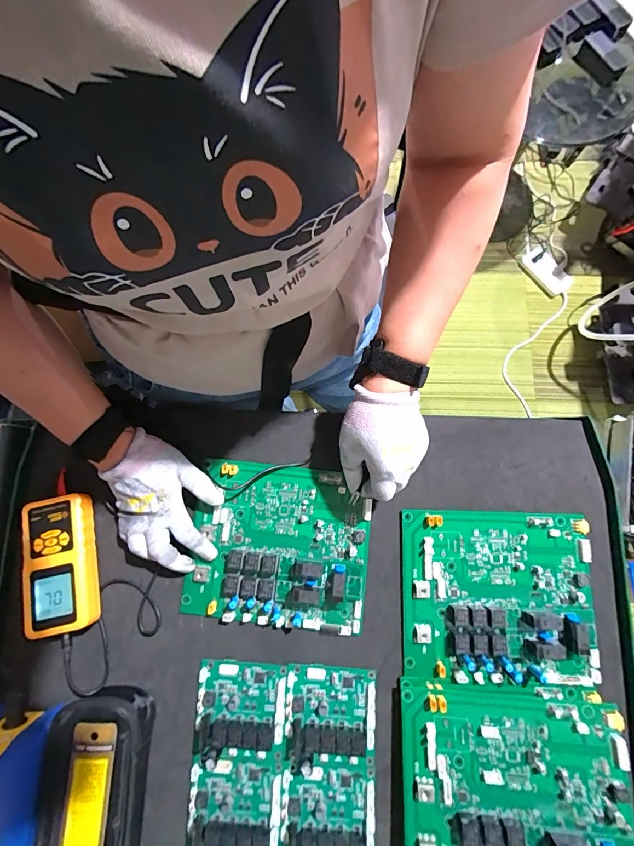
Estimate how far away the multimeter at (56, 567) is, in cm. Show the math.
Edge pixels: (59, 495), (64, 634)
Real size: about 15.4 cm
Apparent size = sqrt((64 - 59)^2 + (634 - 495)^2) = 139 px
Focal length: about 380 px
Distance = focal length * real size / apparent size = 380 * 15.4 / 139 = 42.1 cm
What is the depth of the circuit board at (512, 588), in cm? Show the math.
Edge pixels: (402, 598), (592, 598)
Real size: about 20.4 cm
Apparent size = 592 - 402 = 190 px
Distance = focal length * real size / apparent size = 380 * 20.4 / 190 = 40.8 cm
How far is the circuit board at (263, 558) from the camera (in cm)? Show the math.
Edge pixels: (193, 514), (370, 530)
Real size: about 19.8 cm
Apparent size = sqrt((370 - 193)^2 + (530 - 514)^2) = 178 px
Distance = focal length * real size / apparent size = 380 * 19.8 / 178 = 42.3 cm
